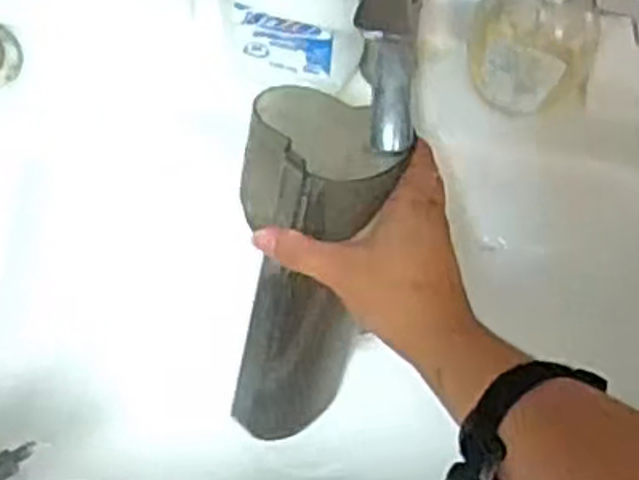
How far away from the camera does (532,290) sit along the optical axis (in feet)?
2.659

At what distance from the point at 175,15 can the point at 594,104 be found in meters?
0.348

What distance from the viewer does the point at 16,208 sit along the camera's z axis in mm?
779

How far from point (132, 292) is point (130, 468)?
0.143m

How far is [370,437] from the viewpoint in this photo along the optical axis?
2.559 ft

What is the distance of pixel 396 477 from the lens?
2.526 feet

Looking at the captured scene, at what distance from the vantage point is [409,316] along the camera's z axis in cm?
56.6

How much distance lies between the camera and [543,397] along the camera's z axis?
0.457 meters

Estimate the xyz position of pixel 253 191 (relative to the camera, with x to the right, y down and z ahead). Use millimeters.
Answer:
(-44, -33, 660)

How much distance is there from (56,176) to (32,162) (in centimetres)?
2.1

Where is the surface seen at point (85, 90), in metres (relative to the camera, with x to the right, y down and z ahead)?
(-0.188, -0.121, 0.792)

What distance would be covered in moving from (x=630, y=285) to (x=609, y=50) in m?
0.190

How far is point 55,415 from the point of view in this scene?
2.479 ft

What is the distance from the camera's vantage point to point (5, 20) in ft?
2.549

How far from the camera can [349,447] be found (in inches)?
30.77

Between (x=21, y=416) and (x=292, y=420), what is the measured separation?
0.207 meters

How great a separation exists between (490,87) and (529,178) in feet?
0.370

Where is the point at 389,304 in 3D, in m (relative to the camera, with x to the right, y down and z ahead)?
(0.043, 0.039, 0.571)
